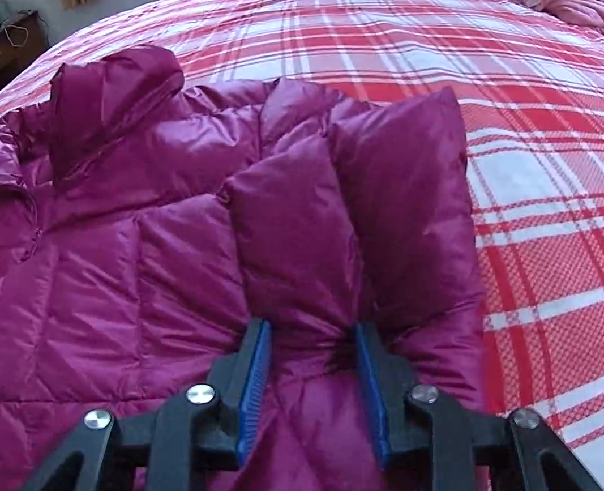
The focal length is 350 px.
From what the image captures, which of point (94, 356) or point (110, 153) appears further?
point (110, 153)

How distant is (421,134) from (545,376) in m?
0.107

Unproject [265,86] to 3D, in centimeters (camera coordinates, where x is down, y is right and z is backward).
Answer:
(-10.2, -2.4, -20.7)

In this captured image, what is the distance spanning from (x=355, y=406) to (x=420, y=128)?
3.87 inches

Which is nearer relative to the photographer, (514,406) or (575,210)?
(514,406)

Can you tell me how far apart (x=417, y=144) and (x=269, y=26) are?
0.389m

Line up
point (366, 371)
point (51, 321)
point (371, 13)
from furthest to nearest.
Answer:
point (371, 13) → point (51, 321) → point (366, 371)

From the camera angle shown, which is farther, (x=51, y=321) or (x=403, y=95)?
(x=403, y=95)

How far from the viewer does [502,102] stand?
0.226m

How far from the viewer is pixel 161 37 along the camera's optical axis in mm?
468

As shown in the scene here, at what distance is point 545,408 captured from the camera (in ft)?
0.321

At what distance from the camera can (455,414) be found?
0.206 feet

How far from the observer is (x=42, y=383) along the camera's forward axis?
10.1 centimetres

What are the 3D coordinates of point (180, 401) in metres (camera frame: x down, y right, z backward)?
(0.034, -0.027, -0.068)

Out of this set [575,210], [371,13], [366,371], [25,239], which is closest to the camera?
[366,371]

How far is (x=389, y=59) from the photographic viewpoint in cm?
28.4

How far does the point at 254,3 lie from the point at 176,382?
68.8 cm

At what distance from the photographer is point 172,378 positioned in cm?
10.4

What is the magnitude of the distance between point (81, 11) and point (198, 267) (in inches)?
95.89

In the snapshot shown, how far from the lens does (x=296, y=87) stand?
0.196 metres

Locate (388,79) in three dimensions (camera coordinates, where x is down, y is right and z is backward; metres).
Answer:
(-0.135, 0.070, -0.255)

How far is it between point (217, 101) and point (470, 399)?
20.4 cm

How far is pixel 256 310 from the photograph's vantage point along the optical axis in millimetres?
115
